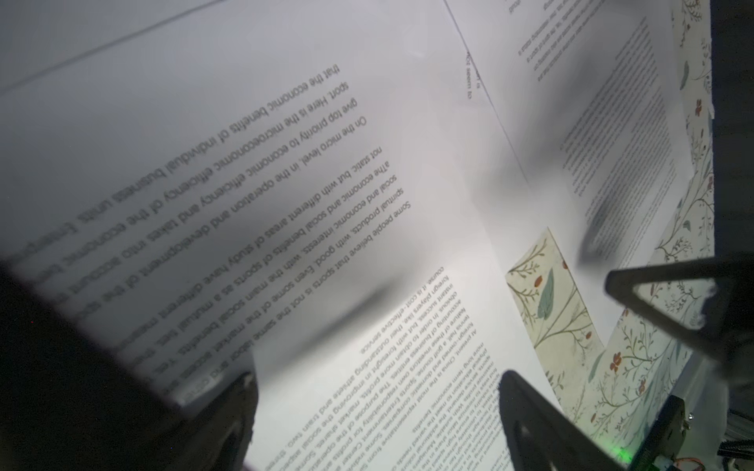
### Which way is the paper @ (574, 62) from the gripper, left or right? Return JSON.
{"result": "right"}

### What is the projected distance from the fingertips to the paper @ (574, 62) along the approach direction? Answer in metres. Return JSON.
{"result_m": 0.133}

